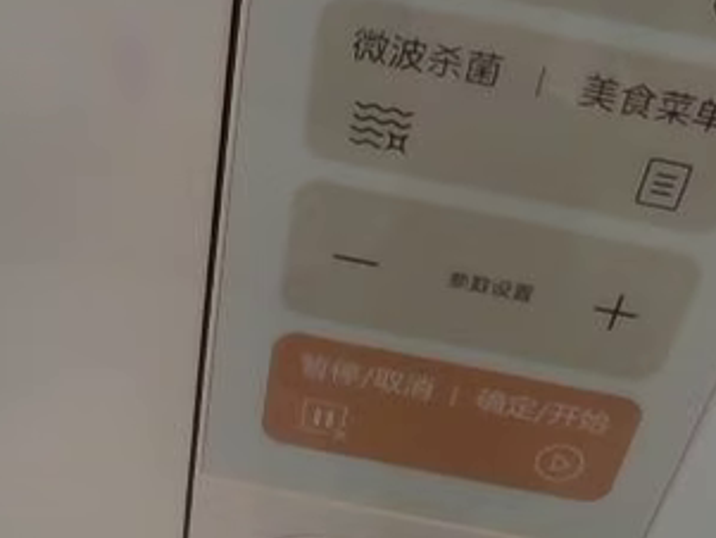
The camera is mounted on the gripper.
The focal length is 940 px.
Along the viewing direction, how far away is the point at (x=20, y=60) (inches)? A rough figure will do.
Somewhere near 5in.
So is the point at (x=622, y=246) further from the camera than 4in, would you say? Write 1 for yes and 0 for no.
1
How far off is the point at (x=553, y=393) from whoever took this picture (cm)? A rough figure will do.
Maybe 15cm.
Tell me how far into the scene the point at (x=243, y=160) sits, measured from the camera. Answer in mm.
The camera is 130mm from the point at (x=243, y=160).
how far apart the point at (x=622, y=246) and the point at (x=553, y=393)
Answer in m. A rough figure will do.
approx 0.03m
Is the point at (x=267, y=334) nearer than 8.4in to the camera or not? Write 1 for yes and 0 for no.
1
